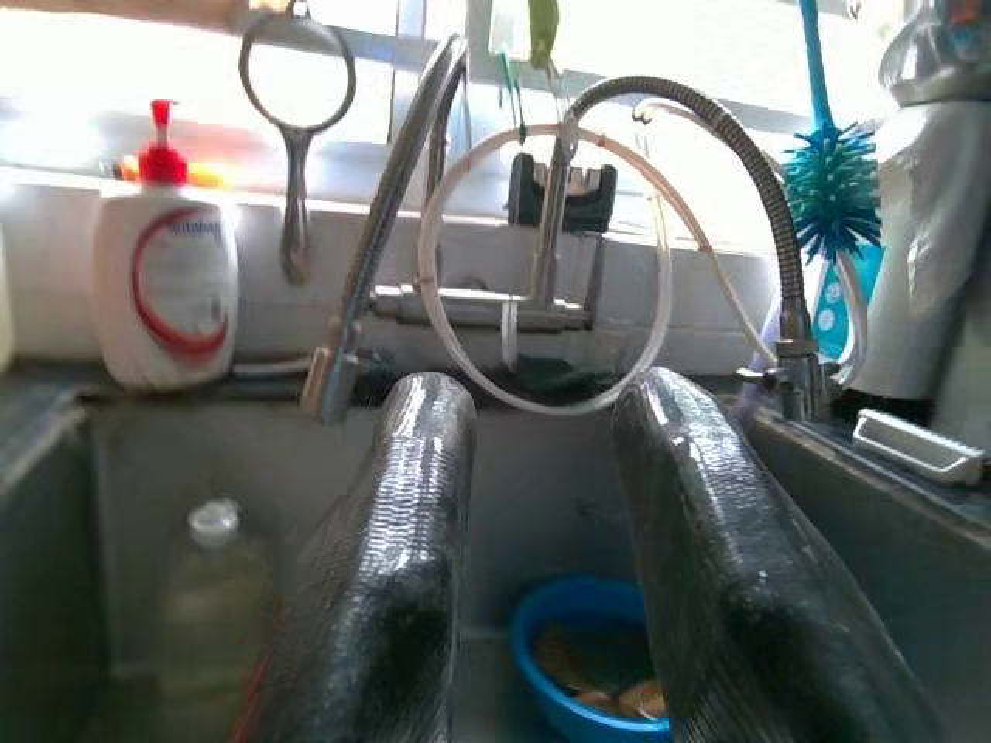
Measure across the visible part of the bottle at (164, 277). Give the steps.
True span ≈ 18.5 cm
Endpoints: (164, 101), (164, 389)
Span in the image = 389 − 101 = 288 px
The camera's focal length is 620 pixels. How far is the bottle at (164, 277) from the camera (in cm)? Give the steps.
Depth = focal length × true span ÷ span in the image = 620 × 18.5 ÷ 288 = 39.8 cm
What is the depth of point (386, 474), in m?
0.071
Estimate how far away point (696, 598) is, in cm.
6.4
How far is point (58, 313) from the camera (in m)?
0.433
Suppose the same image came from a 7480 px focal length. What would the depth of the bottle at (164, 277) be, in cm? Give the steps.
Depth = focal length × true span ÷ span in the image = 7480 × 18.5 ÷ 288 = 480.5 cm
